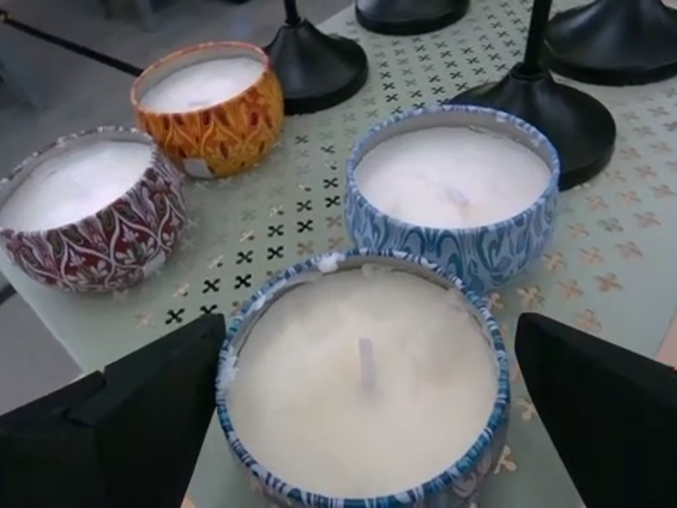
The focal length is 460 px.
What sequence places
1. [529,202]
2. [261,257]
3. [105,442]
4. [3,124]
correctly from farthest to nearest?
[3,124] → [261,257] → [529,202] → [105,442]

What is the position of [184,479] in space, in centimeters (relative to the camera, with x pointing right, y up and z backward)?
(-2.9, -4.2, -8.4)

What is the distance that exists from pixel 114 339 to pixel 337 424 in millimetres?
99

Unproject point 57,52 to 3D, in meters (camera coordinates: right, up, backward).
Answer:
(-2.051, 1.464, -3.281)

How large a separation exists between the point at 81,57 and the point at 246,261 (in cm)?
378.5

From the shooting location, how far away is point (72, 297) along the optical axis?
175 millimetres

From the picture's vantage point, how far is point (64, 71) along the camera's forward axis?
10.099ft

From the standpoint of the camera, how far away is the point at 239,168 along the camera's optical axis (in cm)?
20.1

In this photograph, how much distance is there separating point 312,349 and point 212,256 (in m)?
0.087

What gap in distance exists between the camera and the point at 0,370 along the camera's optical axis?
1.400m

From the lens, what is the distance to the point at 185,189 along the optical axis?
201 mm

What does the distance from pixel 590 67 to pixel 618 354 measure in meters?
0.186

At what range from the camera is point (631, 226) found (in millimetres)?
168

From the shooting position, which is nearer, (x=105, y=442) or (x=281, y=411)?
(x=105, y=442)

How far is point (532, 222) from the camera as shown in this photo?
13.0 cm

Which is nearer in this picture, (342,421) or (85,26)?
(342,421)

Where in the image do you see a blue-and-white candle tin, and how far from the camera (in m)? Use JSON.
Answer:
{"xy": [358, 381], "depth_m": 0.102}

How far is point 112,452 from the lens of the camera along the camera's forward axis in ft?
0.200
